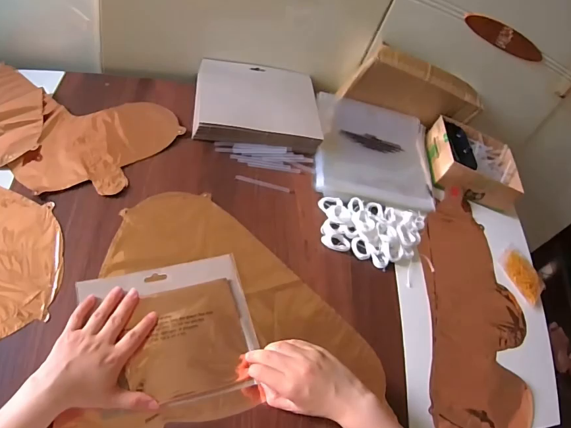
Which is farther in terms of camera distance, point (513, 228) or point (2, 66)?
point (513, 228)

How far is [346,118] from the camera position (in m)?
0.727

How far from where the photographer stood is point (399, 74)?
641mm

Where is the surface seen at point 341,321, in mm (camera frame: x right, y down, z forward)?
(73, 136, 502)

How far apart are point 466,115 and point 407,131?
0.121 metres

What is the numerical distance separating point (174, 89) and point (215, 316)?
39.9 centimetres

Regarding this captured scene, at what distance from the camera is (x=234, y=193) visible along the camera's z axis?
56.4 centimetres

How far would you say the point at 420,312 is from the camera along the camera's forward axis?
551 mm

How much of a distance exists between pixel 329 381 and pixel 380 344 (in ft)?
0.461

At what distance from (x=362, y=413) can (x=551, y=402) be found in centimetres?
43.9

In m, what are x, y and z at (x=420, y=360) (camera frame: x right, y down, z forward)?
(0.191, 0.197, 0.511)

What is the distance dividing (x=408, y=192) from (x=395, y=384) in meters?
0.313

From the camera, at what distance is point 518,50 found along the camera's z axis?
0.620 m

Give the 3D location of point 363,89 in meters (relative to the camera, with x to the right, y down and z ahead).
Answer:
(0.145, -0.227, 0.704)

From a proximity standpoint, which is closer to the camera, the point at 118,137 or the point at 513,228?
the point at 118,137

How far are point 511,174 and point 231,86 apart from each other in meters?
0.554

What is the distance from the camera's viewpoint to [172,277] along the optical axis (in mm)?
468

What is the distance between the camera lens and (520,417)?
1.651 ft

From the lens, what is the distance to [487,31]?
60.5 cm

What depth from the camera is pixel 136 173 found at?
1.759 ft
